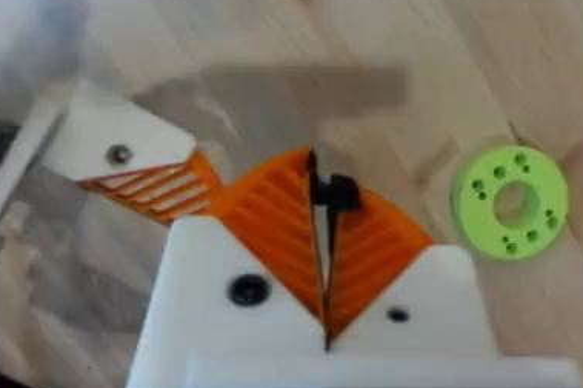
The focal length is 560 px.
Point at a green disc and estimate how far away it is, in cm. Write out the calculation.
Location: (513, 240)
Edges: (451, 203), (568, 203)
Span in the image = 568 - 451 = 117 px
Actual span ≈ 9.2 cm
Depth = focal length · actual span / span in the image = 560 · 9.2 / 117 = 44.0 cm
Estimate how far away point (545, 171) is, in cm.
42.8
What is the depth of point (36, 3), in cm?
38.2
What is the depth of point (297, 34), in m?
0.41
